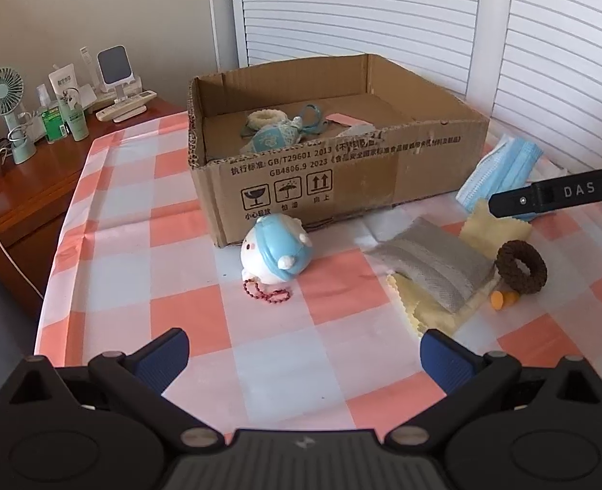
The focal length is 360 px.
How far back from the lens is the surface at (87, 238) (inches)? 11.5 inches
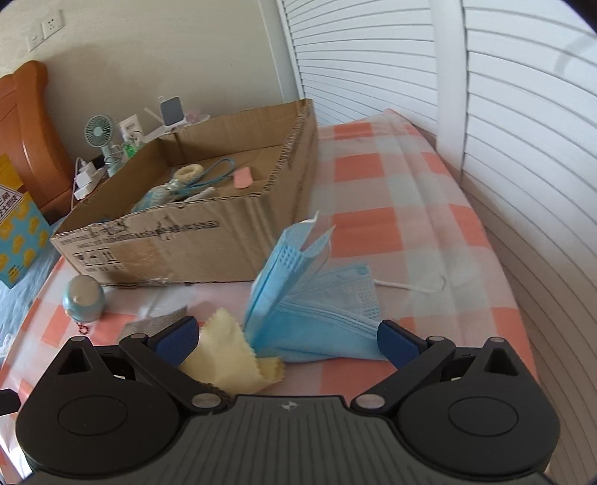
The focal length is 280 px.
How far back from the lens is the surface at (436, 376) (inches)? 2.8 inches
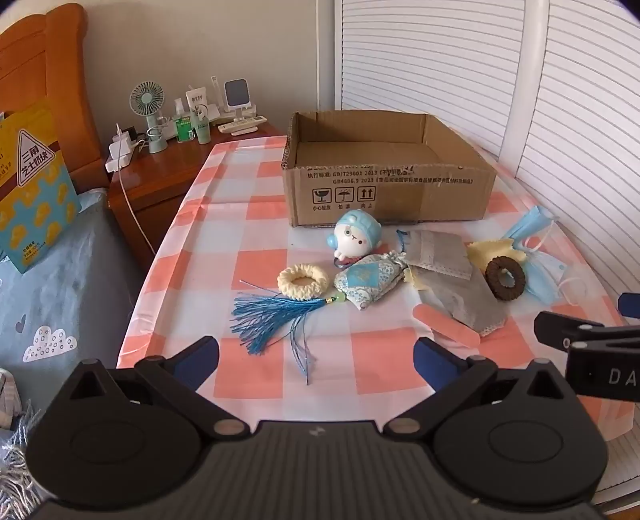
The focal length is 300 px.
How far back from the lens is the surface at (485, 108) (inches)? 20.0 inches
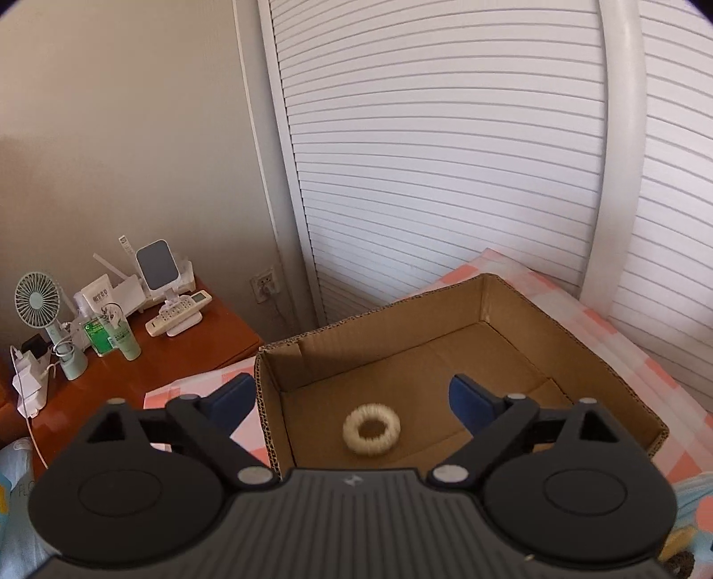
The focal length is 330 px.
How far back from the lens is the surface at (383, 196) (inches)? 25.4 inches
